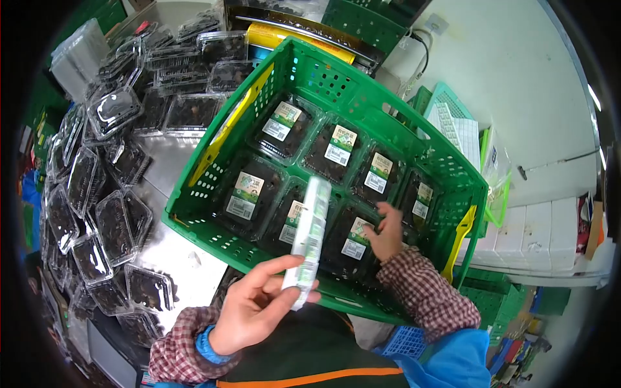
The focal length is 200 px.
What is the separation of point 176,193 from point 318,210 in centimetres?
20.1

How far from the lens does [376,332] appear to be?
1.25 metres

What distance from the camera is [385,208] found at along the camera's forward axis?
39.9 cm

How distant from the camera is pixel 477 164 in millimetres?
539

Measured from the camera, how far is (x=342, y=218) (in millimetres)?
463

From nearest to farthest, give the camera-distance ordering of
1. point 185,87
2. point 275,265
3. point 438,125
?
1. point 275,265
2. point 185,87
3. point 438,125

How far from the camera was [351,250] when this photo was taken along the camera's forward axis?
0.44 metres

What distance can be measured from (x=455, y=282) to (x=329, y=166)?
0.44m

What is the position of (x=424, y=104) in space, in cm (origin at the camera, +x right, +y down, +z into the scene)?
(42.6, -35.3, 65.7)

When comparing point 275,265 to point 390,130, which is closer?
point 275,265

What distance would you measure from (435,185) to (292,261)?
539mm

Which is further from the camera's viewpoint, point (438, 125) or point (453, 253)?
point (438, 125)

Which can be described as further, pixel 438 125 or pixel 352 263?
pixel 438 125

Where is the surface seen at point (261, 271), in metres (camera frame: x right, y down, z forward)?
(-0.054, 0.077, 0.175)

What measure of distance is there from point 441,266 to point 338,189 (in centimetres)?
35.4

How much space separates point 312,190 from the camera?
0.26 m

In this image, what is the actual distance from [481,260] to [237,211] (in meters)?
1.94

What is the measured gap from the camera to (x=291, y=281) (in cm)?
19.8

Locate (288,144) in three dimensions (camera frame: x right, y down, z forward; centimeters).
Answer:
(-6.5, -10.5, 43.2)

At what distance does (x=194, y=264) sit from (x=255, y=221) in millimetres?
218

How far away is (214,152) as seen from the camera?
30.3cm

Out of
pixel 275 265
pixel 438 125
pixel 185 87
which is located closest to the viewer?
pixel 275 265

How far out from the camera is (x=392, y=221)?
37.7 centimetres
